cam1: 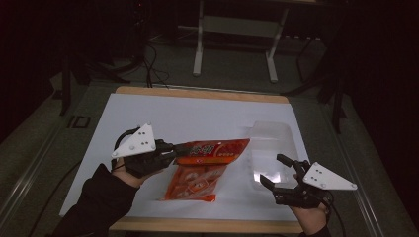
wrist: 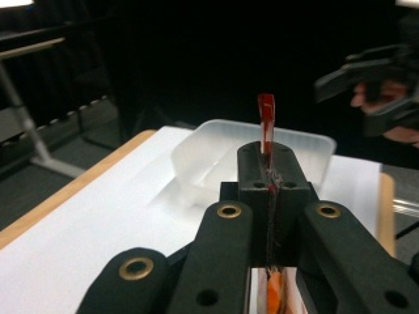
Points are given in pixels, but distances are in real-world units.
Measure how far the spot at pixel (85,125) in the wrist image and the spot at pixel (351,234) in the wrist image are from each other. 249.8 cm
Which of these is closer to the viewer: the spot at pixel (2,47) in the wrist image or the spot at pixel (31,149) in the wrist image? The spot at pixel (2,47) in the wrist image
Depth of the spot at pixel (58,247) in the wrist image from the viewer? 44.1 cm
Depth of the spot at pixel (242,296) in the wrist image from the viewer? 4.9 cm
